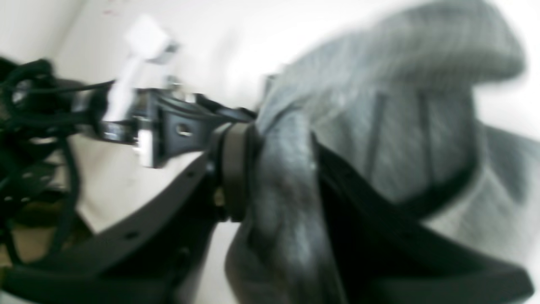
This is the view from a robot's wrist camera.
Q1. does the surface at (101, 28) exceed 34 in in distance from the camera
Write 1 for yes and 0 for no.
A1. 0

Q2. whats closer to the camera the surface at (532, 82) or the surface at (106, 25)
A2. the surface at (532, 82)

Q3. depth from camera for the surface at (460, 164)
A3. ~6.4 in

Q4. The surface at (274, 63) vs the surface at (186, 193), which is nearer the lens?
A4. the surface at (186, 193)

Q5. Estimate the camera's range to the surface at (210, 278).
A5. ~9.5 in

